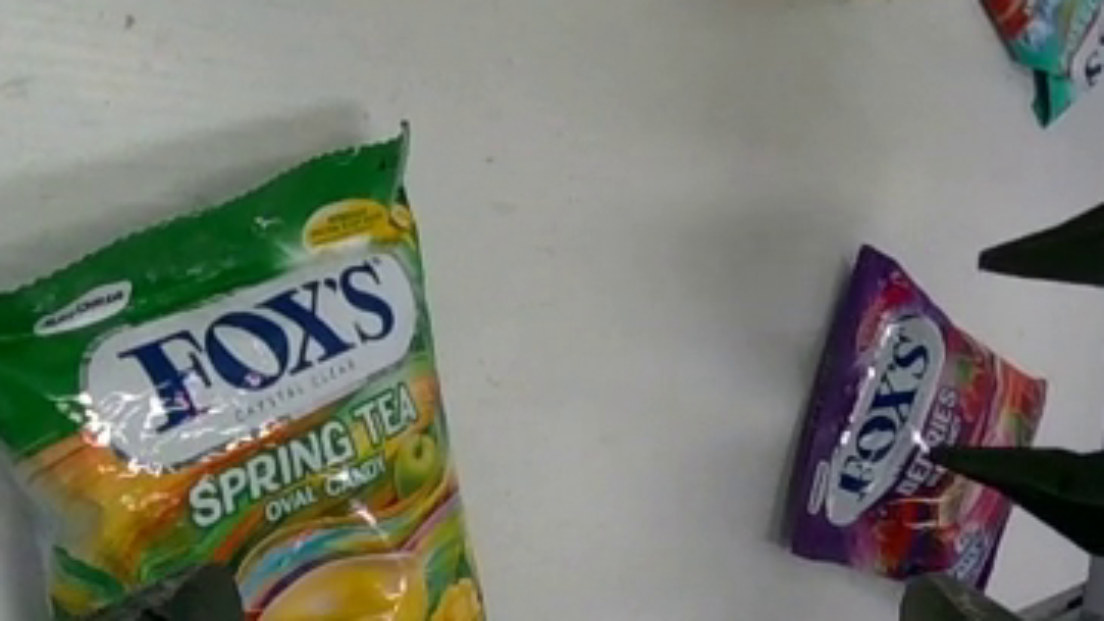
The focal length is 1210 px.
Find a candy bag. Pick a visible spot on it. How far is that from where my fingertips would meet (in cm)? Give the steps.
Where the fingertips would meet: at (563, 596), depth ≈ 14.9 cm
Candy bag: at (212, 390), depth ≈ 26.9 cm
Forward = object depth − fingertip depth = 26.9 − 14.9 = 12.0 cm
Right of the fingertips ≈ -8.3 cm
Down from the fingertips ≈ -3.3 cm
Distance = √(forward² + right² + down²) = √(12.0² + (-8.3)² + (-3.3)²) = 15.0 cm
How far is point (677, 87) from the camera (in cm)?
42.3
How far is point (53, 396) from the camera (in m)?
0.244
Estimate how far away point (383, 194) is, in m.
0.314
